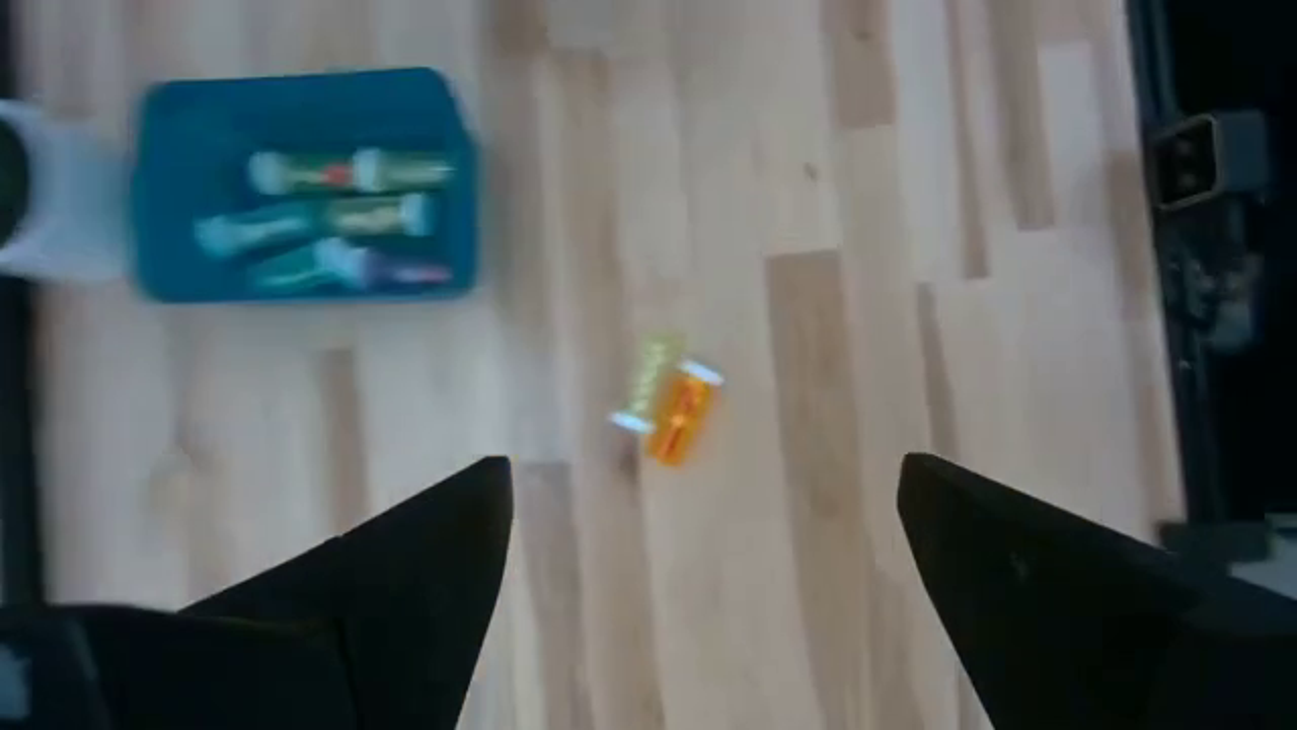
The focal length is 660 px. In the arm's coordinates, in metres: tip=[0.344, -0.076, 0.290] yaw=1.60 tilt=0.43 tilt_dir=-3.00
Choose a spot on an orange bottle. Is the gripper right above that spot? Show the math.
Orange bottle: pixel (692, 388)
Where the gripper would land: (698, 442)
Error right in the picture ≈ -0.004 m
Error up in the picture ≈ 0.033 m
Picture right, in the arm's axes = (cos(yaw), sin(yaw)) = (cos(1.60), sin(1.60)) = (-0.029, 1.000)
Picture up, in the arm's axes = (-sin(yaw), cos(yaw)) = (-1.000, -0.029)
Move = error right × picture right + error up × picture up = -0.004 × (-0.029, 1.000) + 0.033 × (-1.000, -0.029) = (-0.033, -0.005) m
New position = tip + move = (0.344, -0.076) + (-0.033, -0.005) = (0.311, -0.081) m
Length of the move = √((-0.033)² + (-0.005)²) = 0.033 m
Lined up (within 0.02 m)? 0.033 ≥ 0.02, so no
